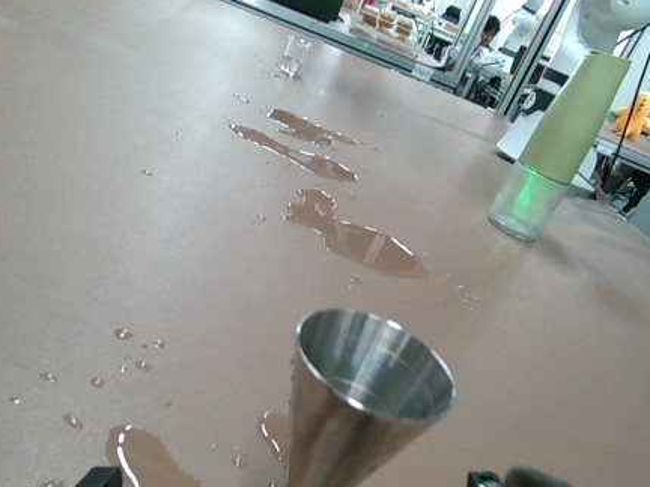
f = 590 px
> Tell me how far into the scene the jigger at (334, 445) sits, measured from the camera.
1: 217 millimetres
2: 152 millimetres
2
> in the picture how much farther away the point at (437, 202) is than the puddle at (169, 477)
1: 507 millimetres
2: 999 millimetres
1
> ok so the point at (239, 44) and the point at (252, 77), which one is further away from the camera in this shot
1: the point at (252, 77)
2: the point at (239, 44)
2
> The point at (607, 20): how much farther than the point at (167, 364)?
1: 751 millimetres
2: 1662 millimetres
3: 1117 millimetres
1
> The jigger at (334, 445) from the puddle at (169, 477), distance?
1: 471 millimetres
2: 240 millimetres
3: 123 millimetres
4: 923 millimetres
3
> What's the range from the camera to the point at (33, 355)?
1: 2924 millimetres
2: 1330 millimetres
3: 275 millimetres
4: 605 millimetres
3
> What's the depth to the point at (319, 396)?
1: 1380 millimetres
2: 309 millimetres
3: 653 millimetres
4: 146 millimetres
4
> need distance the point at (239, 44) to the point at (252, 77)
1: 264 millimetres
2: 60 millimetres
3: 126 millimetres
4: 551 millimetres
1
